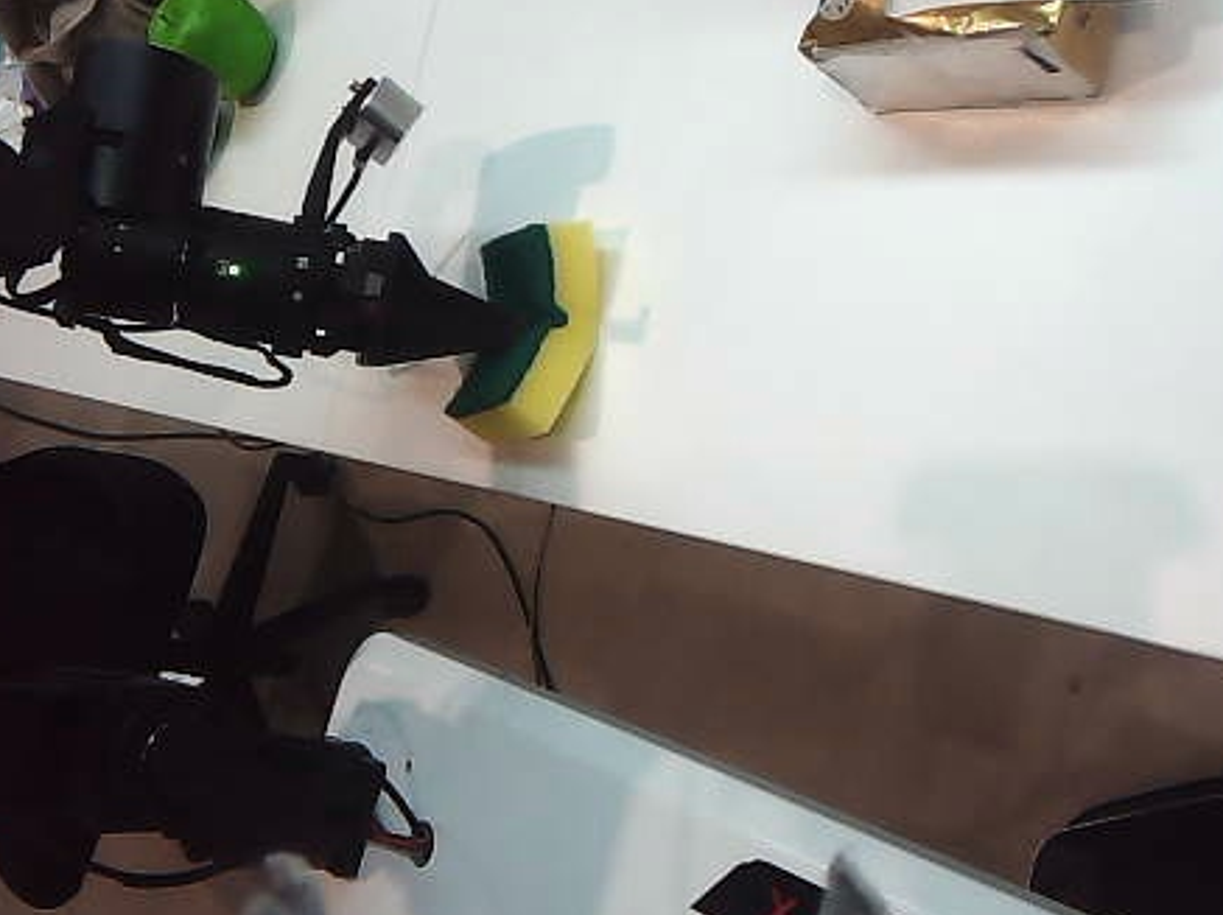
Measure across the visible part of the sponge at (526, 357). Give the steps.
Real span ≈ 10.8 cm
Endpoints: (507, 441), (557, 223)
Span in pixels = √((557 − 507)² + (441 − 223)²) = 224 px
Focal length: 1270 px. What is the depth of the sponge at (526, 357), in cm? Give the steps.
Depth = focal length × real span ÷ span in pixels = 1270 × 10.8 ÷ 224 = 61.2 cm
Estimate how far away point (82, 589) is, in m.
1.687
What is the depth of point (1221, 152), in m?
0.404
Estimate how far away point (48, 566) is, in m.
1.662
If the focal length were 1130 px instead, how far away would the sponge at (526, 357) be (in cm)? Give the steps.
Depth = focal length × real span ÷ span in pixels = 1130 × 10.8 ÷ 224 = 54.5 cm
